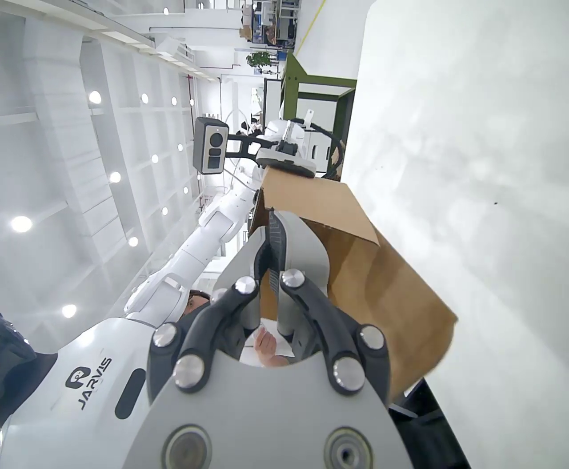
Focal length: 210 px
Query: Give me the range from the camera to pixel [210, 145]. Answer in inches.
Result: approximately 10.2 in
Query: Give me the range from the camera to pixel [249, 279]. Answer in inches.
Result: approximately 3.3 in
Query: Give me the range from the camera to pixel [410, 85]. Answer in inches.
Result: approximately 13.3 in
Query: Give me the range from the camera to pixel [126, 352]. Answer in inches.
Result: approximately 12.5 in
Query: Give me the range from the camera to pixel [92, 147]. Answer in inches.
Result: approximately 136.1 in
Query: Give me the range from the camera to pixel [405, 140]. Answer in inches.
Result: approximately 14.0 in
